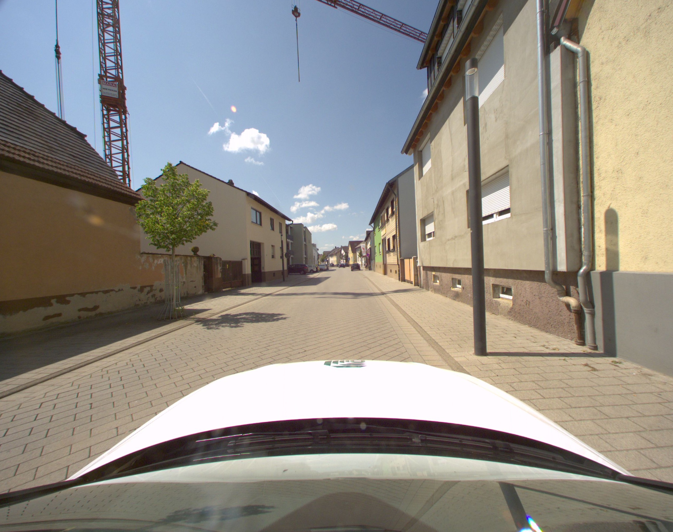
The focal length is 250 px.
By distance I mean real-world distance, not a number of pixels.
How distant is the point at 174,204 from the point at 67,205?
2954mm

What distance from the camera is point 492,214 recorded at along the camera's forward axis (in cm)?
635

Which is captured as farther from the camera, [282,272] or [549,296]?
[282,272]

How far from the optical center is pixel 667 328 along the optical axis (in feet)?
9.37

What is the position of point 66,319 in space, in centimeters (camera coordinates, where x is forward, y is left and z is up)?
(730, 797, -158)

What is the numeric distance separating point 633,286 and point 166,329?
8.80 metres

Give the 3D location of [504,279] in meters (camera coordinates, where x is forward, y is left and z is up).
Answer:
(5.88, -3.81, -0.33)

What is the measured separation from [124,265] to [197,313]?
11.9ft

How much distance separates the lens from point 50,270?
22.8 ft

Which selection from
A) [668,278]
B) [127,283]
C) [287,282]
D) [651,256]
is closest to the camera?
[668,278]

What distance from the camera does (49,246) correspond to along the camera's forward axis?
694 cm

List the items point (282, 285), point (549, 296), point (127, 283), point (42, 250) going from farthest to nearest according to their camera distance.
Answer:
point (282, 285), point (127, 283), point (42, 250), point (549, 296)

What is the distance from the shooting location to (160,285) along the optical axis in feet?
35.8

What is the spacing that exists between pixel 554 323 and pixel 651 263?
69.3 inches

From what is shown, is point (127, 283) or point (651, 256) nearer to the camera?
point (651, 256)

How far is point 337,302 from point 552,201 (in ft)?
22.6

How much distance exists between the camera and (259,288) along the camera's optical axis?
16688 millimetres

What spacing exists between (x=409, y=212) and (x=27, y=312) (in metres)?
18.1

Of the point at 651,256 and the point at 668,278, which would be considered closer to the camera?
the point at 668,278

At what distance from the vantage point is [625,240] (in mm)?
3325

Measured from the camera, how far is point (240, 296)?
12608 millimetres

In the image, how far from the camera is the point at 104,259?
8510 mm

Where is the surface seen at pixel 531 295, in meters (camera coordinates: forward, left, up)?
(4.99, -3.77, -0.60)
